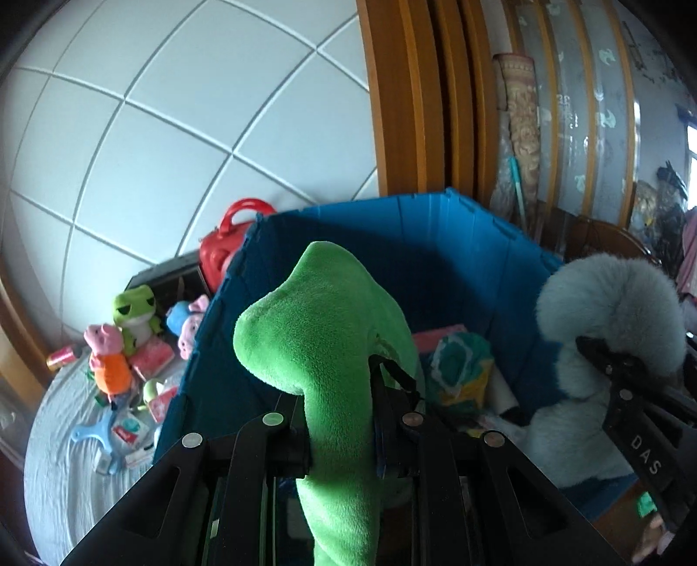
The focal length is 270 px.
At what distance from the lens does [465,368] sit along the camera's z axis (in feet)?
1.104

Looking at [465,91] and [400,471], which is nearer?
[400,471]

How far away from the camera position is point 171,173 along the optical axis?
23.56 inches

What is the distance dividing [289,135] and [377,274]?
0.496m

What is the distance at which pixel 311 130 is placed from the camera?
692 millimetres

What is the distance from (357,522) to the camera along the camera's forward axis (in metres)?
0.066

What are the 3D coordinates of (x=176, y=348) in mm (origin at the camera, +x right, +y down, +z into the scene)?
(-448, 137, 612)

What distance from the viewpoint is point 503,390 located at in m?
0.312

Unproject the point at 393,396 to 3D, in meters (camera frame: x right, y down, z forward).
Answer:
(0.018, 0.036, 0.091)

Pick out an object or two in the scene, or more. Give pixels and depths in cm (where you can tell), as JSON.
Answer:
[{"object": "red case", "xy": [227, 248], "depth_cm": 61.8}, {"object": "white-covered table", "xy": [57, 427]}, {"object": "green plush toy", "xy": [322, 343], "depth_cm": 9.3}, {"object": "grey-blue plush", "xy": [610, 304]}, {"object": "open blue bin", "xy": [435, 243], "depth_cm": 55.5}, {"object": "frog plush", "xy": [134, 314], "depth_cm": 52.8}]

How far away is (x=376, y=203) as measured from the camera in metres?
0.506

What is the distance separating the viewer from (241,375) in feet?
0.806

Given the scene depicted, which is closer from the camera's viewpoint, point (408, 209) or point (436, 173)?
point (408, 209)

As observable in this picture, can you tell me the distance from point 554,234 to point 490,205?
22.04 inches

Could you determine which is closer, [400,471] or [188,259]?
[400,471]

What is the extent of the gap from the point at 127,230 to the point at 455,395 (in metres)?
0.927

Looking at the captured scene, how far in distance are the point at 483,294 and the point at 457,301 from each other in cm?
9.9

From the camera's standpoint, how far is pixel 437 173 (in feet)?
2.474
